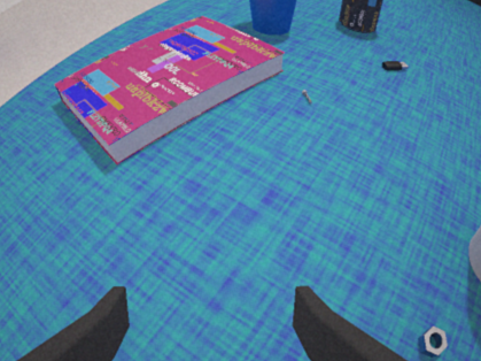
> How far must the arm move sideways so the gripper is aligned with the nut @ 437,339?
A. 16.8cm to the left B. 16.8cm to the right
B
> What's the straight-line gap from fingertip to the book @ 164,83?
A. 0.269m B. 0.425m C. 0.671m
A
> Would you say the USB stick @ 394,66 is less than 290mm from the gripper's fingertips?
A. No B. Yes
A
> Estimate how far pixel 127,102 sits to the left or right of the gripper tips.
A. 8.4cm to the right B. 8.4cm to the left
B
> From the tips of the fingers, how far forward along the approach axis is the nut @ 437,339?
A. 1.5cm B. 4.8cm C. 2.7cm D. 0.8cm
B
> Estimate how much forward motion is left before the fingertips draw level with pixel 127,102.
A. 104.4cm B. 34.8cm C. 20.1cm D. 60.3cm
C
